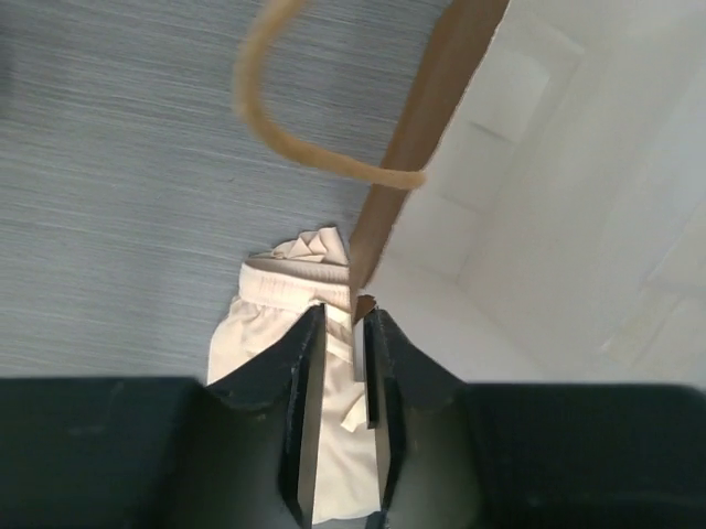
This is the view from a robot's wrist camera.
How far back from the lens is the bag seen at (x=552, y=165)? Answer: about 39.7 centimetres
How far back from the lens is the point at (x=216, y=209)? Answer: about 39.0 centimetres
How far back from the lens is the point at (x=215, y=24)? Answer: about 35.8 centimetres
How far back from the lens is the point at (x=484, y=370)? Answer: about 42.9 centimetres
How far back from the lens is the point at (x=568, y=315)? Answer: about 42.5 centimetres
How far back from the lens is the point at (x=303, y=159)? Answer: about 38.4 centimetres
